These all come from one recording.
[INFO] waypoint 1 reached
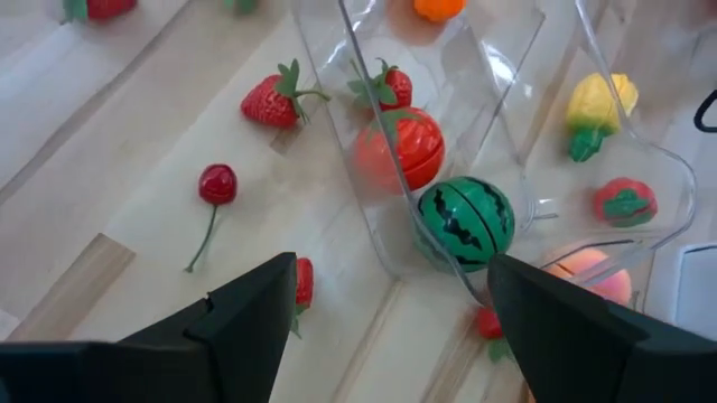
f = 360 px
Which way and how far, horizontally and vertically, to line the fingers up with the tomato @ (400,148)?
1.2 cm to the right / 1.5 cm up
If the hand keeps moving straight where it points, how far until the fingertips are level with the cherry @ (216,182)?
9.8 cm
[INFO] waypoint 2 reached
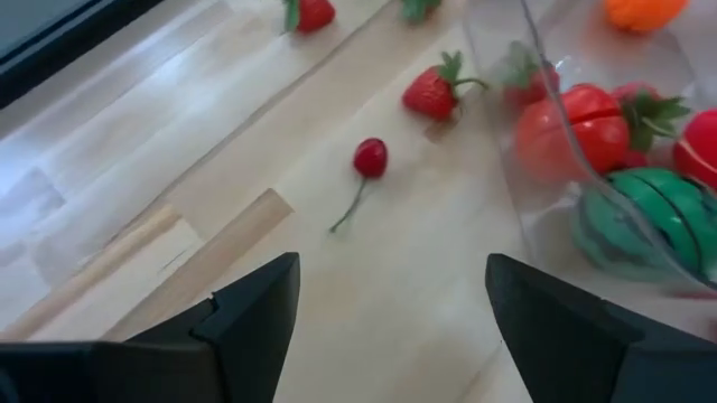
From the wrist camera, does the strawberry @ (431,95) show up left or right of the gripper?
right
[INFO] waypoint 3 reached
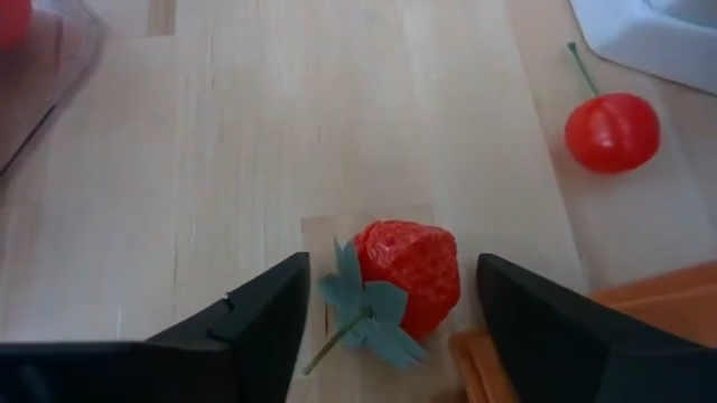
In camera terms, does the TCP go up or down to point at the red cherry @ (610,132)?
up
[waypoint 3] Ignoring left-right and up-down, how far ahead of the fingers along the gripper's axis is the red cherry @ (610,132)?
1.3 cm
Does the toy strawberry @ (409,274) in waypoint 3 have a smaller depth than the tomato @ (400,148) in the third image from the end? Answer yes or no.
yes
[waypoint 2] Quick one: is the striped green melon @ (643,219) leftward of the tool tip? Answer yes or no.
no
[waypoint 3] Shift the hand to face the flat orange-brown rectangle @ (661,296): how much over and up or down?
7.1 cm to the right / 0.1 cm down
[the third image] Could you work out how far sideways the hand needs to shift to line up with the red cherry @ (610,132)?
6.5 cm to the right
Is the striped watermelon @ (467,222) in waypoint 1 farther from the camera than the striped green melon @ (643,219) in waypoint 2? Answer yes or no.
yes
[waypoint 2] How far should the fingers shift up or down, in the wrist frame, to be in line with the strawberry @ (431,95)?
4.2 cm up
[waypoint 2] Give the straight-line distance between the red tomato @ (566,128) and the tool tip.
13.2 cm
